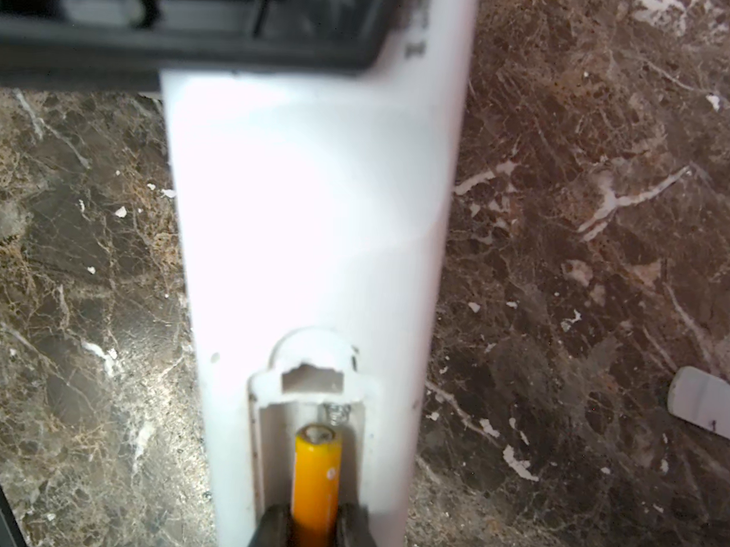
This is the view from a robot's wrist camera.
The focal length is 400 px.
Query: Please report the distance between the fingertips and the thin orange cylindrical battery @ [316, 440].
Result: Roughly 2.9 centimeters
